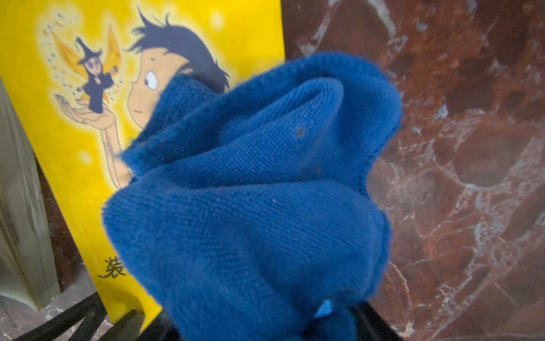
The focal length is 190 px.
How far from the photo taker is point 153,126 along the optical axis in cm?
9.2

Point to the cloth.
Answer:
(250, 207)

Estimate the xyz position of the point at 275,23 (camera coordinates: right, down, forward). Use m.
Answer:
(0.004, -0.061, 0.085)

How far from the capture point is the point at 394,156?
0.349 feet

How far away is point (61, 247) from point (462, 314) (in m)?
0.290

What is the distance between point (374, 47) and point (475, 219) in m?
0.111

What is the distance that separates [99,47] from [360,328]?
0.155 m

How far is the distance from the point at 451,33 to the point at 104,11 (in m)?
0.158

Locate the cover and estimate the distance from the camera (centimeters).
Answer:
(73, 147), 10.5 centimeters

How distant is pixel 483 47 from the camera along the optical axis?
0.295 feet

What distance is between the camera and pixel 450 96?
0.096m

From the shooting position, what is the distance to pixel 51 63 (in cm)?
9.2

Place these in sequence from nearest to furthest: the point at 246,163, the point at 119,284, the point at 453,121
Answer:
the point at 246,163 → the point at 453,121 → the point at 119,284

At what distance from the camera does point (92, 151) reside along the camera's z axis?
0.105m

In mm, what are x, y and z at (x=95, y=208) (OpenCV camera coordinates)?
(-104, 21, 115)

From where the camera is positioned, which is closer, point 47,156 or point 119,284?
point 47,156

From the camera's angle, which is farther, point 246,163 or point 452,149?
point 452,149

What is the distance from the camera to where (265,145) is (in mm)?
75

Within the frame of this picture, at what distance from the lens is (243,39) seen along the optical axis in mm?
85
